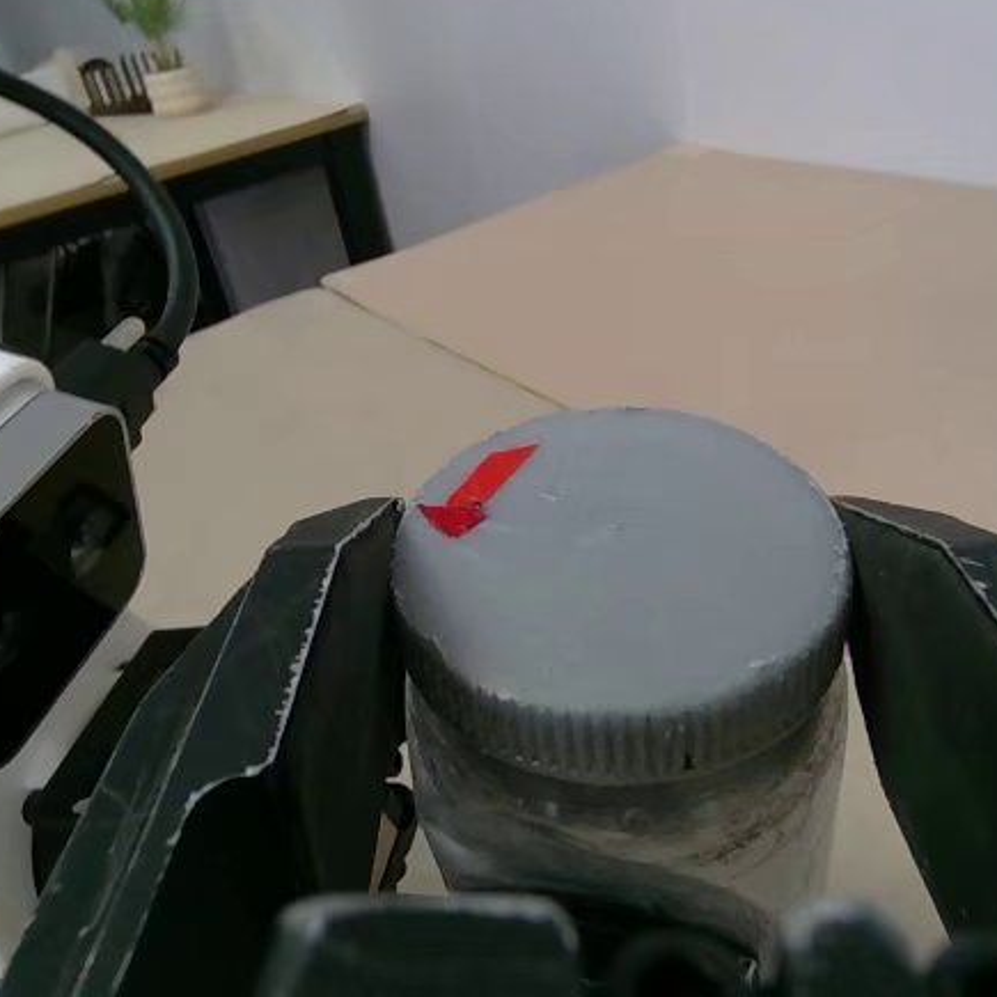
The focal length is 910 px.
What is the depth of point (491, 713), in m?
0.078
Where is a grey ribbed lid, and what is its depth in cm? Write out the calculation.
Pixel: (622, 562)
Opposite edges: (395, 595), (849, 595)
Apparent size = 849 - 395 = 454 px
Real size: about 4.3 cm
Depth = focal length * real size / apparent size = 910 * 4.3 / 454 = 8.6 cm
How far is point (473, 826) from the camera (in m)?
0.088
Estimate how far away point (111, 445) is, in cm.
12.9
